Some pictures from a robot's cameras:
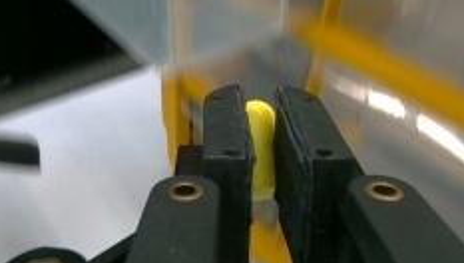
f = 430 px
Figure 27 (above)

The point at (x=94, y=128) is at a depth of 464 mm.
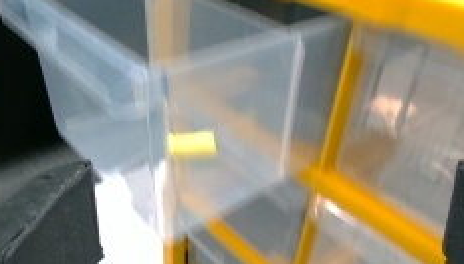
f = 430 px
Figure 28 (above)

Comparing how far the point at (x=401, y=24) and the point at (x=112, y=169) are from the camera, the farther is the point at (x=112, y=169).
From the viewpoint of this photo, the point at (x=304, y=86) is 187 mm away.
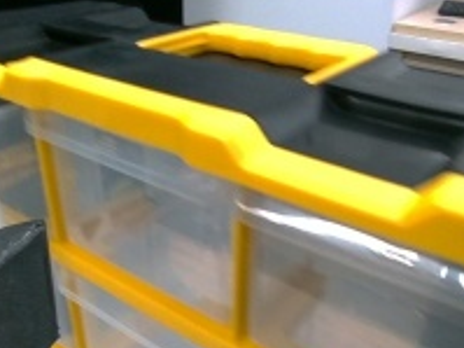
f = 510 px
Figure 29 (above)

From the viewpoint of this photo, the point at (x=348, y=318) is 173 mm away.
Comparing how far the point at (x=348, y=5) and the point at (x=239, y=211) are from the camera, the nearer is the point at (x=239, y=211).
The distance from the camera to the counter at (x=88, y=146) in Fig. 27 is 443 mm.
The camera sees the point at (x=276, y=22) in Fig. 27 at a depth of 206 mm.
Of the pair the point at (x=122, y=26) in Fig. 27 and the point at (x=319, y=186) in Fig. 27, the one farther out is the point at (x=122, y=26) in Fig. 27.
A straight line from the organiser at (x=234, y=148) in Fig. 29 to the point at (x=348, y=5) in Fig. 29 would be 1320 mm long.
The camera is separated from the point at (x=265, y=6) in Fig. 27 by 195 mm.
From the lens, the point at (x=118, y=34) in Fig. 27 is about 202 mm away.
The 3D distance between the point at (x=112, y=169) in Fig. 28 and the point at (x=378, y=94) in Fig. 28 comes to 122 mm.
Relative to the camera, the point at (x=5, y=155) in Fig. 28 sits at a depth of 1445 mm.
